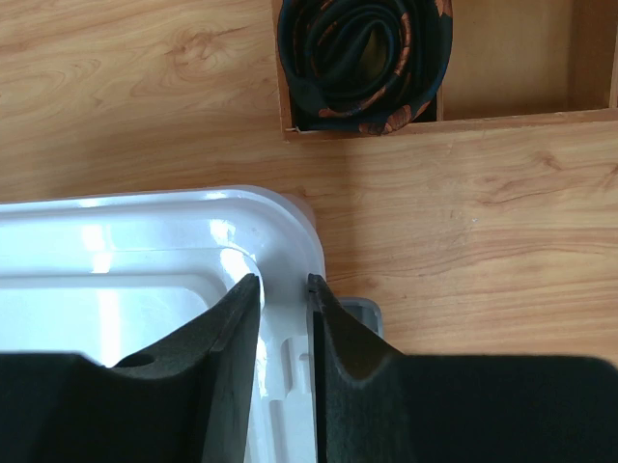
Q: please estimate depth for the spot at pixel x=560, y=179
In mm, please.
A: 267 millimeters
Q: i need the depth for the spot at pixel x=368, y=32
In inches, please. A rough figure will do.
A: 8 inches
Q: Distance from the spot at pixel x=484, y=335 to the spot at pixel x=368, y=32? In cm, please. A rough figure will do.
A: 22 centimeters
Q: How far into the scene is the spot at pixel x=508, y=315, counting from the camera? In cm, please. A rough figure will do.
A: 29 centimeters
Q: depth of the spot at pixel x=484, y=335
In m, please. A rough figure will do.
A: 0.30 meters
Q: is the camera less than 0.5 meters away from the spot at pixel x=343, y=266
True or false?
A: true
